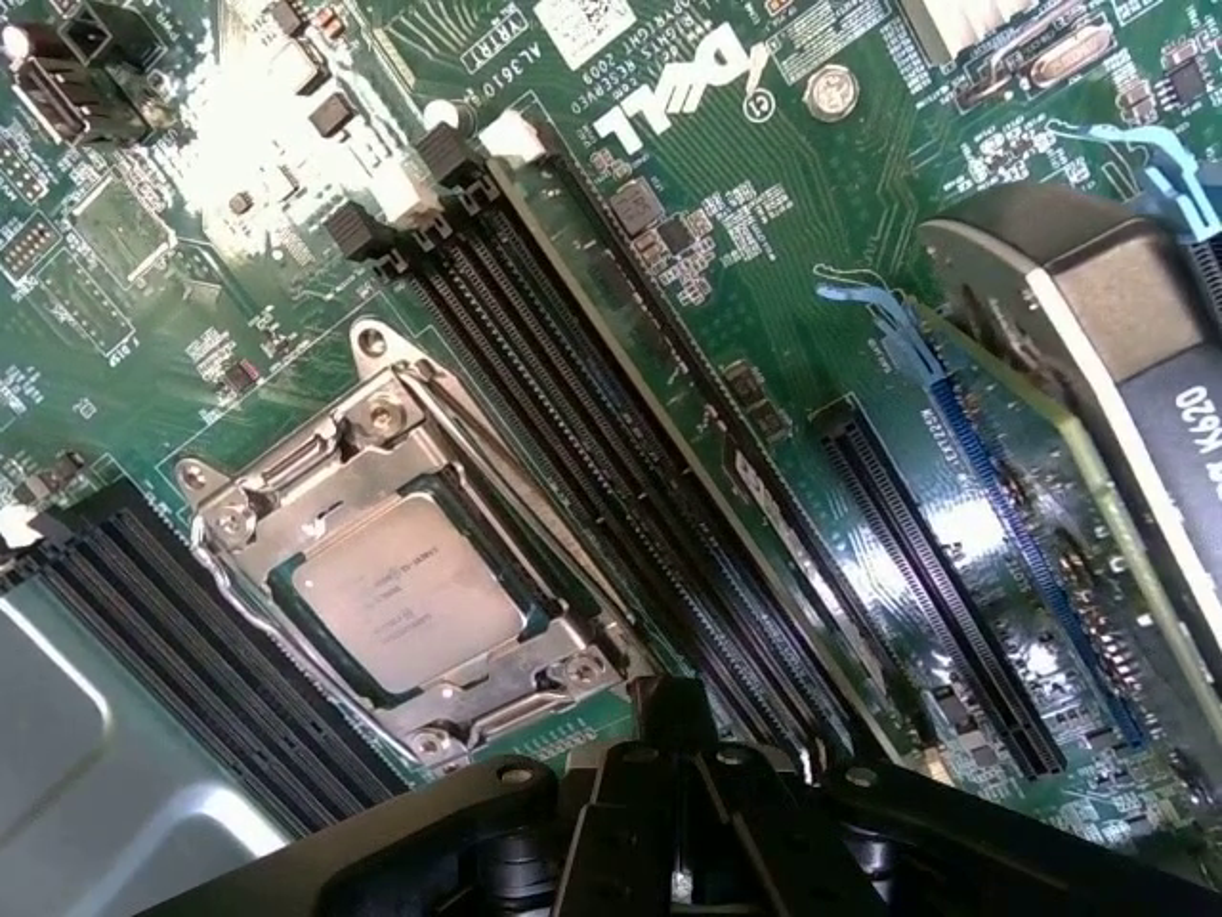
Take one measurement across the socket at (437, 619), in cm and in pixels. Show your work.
Actual size ≈ 8.3 cm
Opposite edges: (298, 429), (516, 727)
Size in pixels = √((516 - 298)² + (727 - 429)²) = 369 px
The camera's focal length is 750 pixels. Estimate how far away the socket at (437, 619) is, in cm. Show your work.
Depth = focal length · actual size / size in pixels = 750 · 8.3 / 369 = 16.9 cm
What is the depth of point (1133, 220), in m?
0.06
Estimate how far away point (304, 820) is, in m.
0.20
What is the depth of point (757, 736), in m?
0.17
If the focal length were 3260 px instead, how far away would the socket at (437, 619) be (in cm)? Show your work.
Depth = focal length · actual size / size in pixels = 3260 · 8.3 / 369 = 73.3 cm
